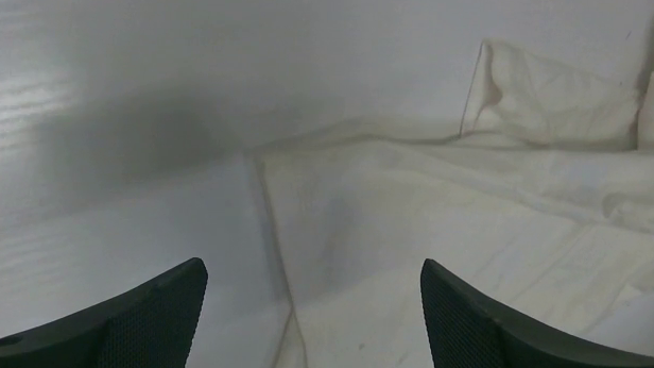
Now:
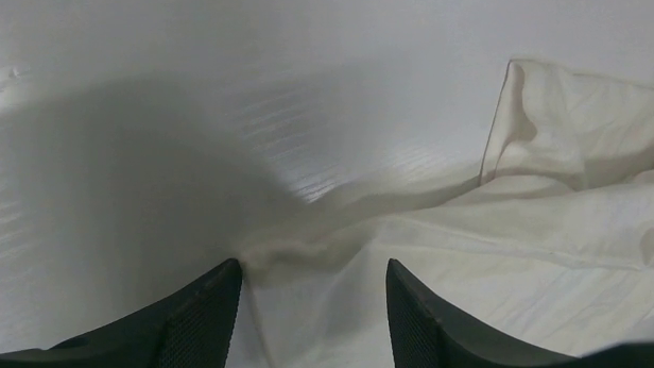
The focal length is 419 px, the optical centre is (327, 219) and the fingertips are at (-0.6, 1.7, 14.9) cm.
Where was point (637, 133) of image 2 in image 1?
[604, 120]
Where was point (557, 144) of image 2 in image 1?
[523, 111]
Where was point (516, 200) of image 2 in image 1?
[491, 150]
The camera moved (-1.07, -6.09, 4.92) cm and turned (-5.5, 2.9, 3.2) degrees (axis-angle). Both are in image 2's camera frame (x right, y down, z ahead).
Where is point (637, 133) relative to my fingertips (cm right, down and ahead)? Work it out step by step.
Match in image 1: (604, 120)
Lens distortion: small
Without the rotation = (604, 120) rotated by (5.5, -2.9, -3.2) degrees = (575, 65)
Shift in y = 65 - 133 = -68 px
Pixels from centre = 65 - 219 = -154 px
Depth = (focal length · move down - pixels from centre · move ahead) / shift = (419 · (-6.09) - (-154) · 4.92) / (-68) = (-2551.71 - (-757.68)) / (-68) = -1794.03 / (-68) = 26.4 cm
Right of the camera ≈ 19.9 cm
Down from the camera ≈ -5.5 cm
From the fingertips = (right, down, depth) - fingertips = (19.9, -5.5, 26.4) - (-0.6, 1.7, 14.9) = (20.5, -7.2, 11.5) cm
Would closing now pinch that exact spot? no
